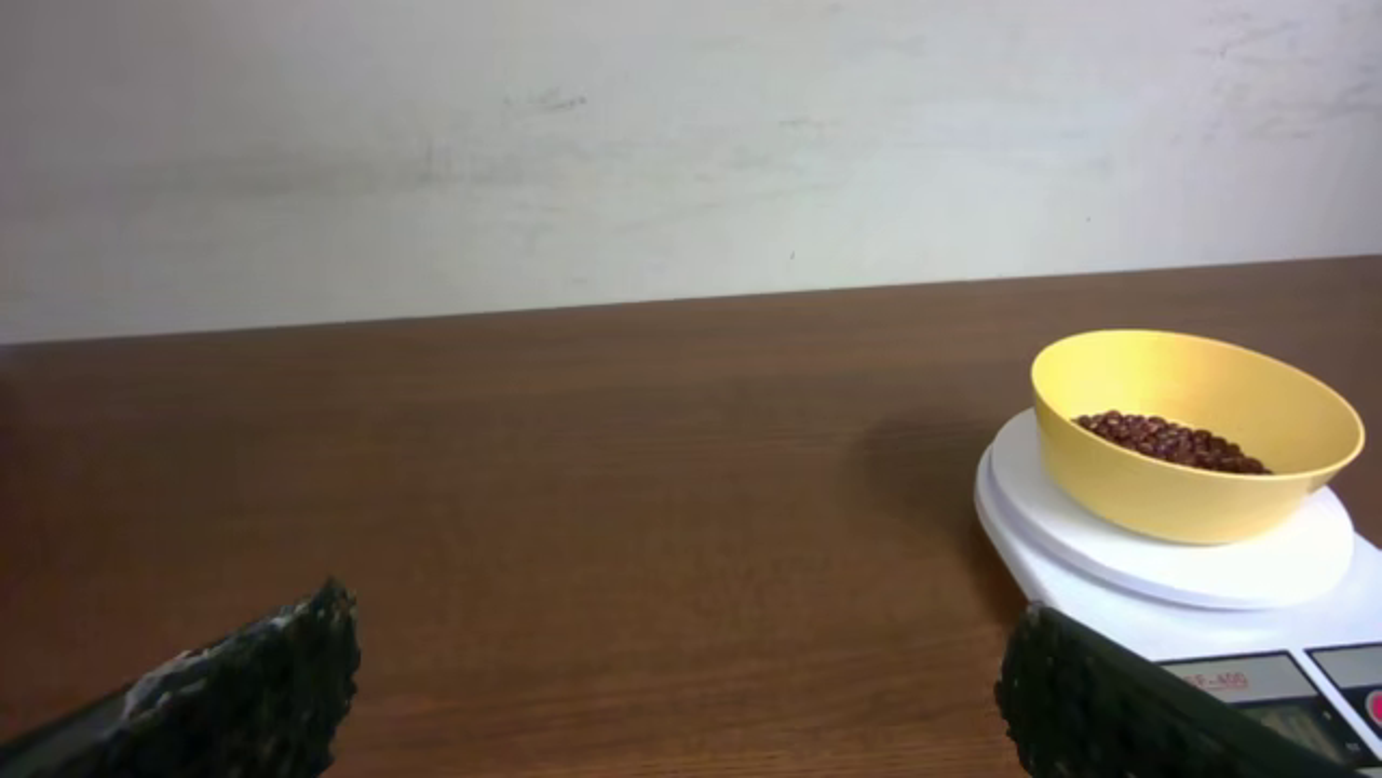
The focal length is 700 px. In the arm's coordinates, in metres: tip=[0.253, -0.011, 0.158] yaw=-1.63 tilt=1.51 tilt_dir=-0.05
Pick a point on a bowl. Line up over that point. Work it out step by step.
Bowl: at (1188, 379)
Where the gripper would land: below the picture
Gap right in the picture ≈ 0.239 m
Gap up in the picture ≈ 0.236 m
Picture right, in the arm's axes = (cos(yaw), sin(yaw)) = (cos(-1.63), sin(-1.63)) = (-0.059, -0.998)
Picture up, in the arm's axes = (-sin(yaw), cos(yaw)) = (0.998, -0.059)
Move = gap right · picture right + gap up · picture up = 0.239 · (-0.059, -0.998) + 0.236 · (0.998, -0.059) = (0.221, -0.252) m
New position = tip + move = (0.253, -0.011) + (0.221, -0.252) = (0.474, -0.263) m
Length of the move = √(0.221² + (-0.252)²) = 0.335 m
Lined up before the move (within 0.02 m)? 0.335 ≥ 0.02, so no
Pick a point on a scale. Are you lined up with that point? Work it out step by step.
Scale: at (1249, 614)
Where the gripper would land: below the picture
Gap right in the picture ≈ 0.211 m
Gap up in the picture ≈ 0.128 m
Picture right, in the arm's axes = (cos(yaw), sin(yaw)) = (cos(-1.63), sin(-1.63)) = (-0.059, -0.998)
Picture up, in the arm's axes = (-sin(yaw), cos(yaw)) = (0.998, -0.059)
Move = gap right · picture right + gap up · picture up = 0.211 · (-0.059, -0.998) + 0.128 · (0.998, -0.059) = (0.115, -0.218) m
New position = tip + move = (0.253, -0.011) + (0.115, -0.218) = (0.368, -0.229) m
Length of the move = √(0.115² + (-0.218)²) = 0.246 m
Lined up (within 0.02 m)? 0.246 ≥ 0.02, so no
